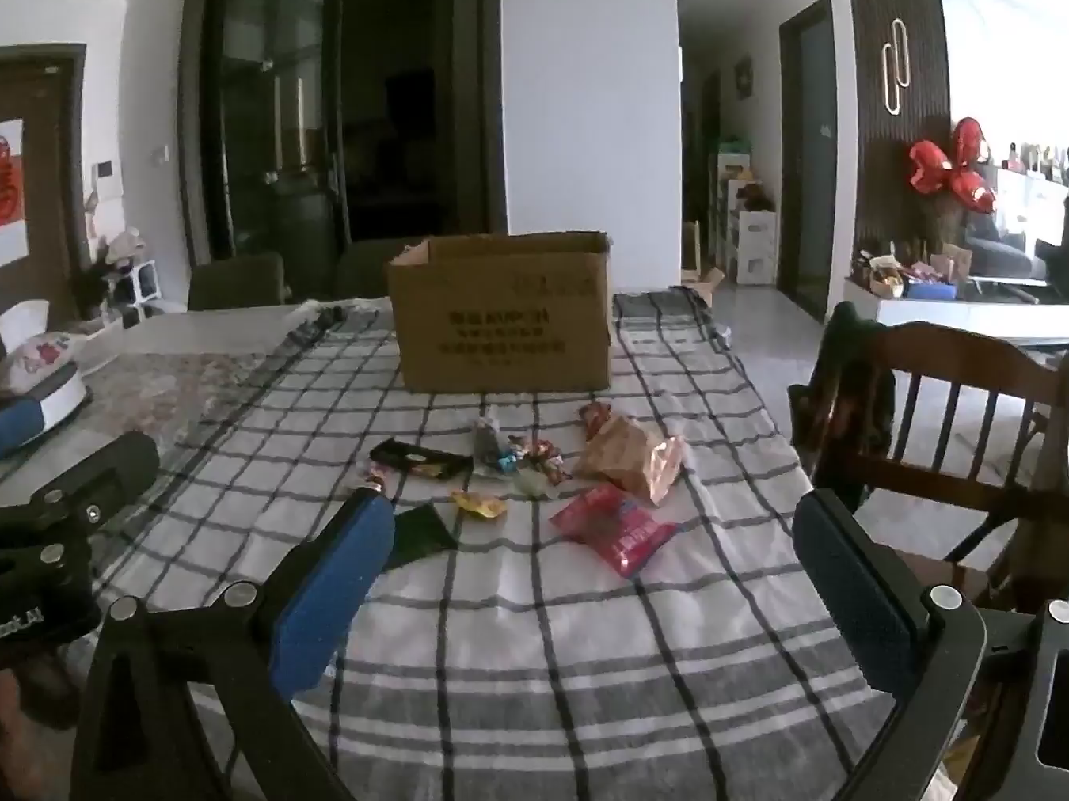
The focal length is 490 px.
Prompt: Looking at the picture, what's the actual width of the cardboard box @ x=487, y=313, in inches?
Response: 9.0 in

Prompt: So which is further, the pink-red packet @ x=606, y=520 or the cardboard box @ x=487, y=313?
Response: the cardboard box

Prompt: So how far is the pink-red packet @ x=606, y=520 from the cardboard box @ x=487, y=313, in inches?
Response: 10.2 in

